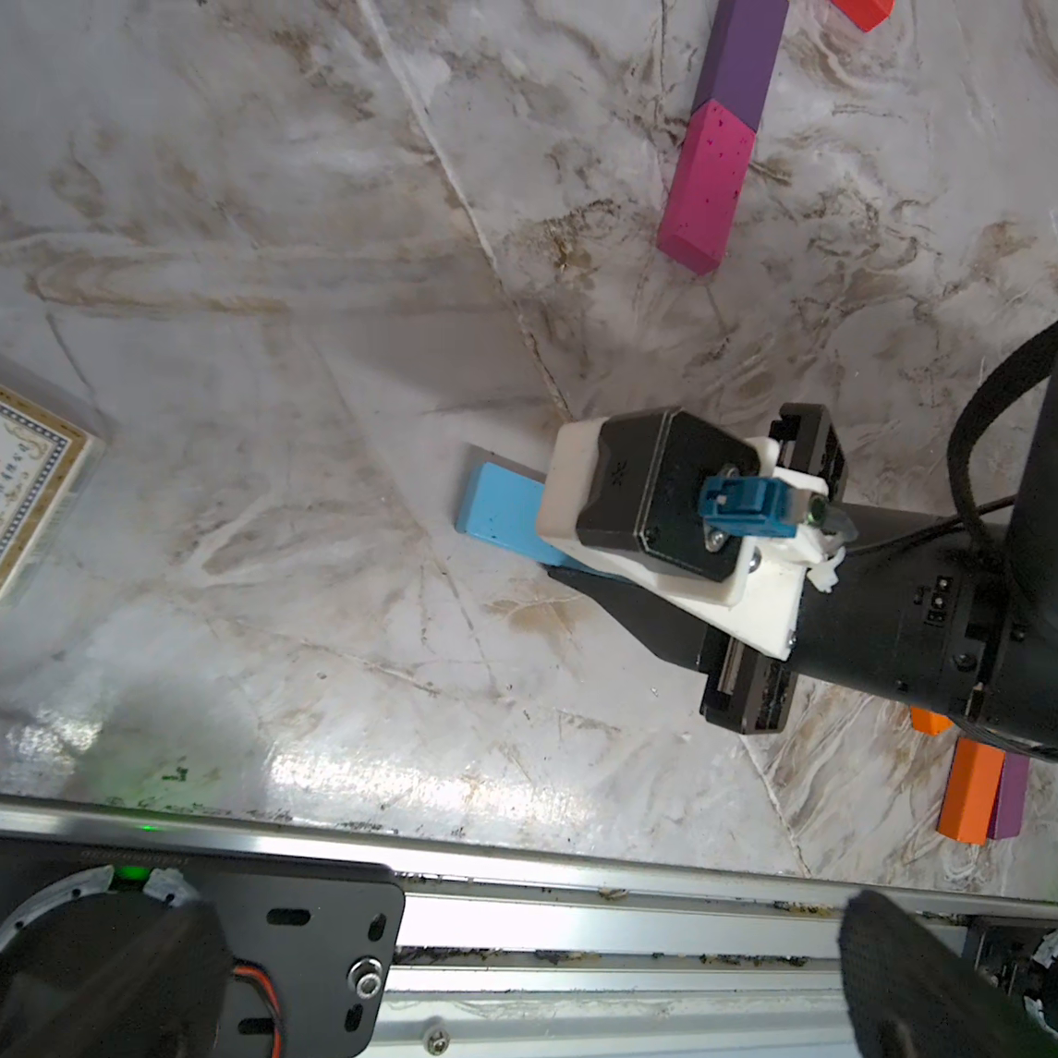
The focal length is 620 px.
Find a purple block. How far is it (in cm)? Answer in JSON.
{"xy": [719, 80], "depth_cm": 27.7}
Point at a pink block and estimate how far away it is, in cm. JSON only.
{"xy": [719, 139], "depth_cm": 27.9}
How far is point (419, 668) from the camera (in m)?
0.26
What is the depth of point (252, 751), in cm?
23.3
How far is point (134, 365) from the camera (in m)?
0.21
